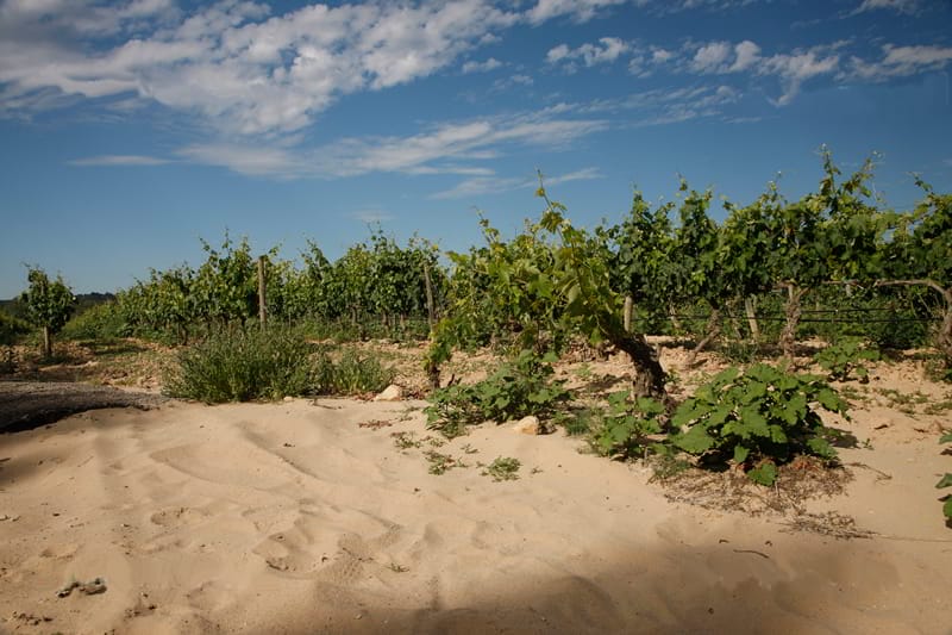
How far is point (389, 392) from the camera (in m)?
6.424
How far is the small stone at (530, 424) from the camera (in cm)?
448.8
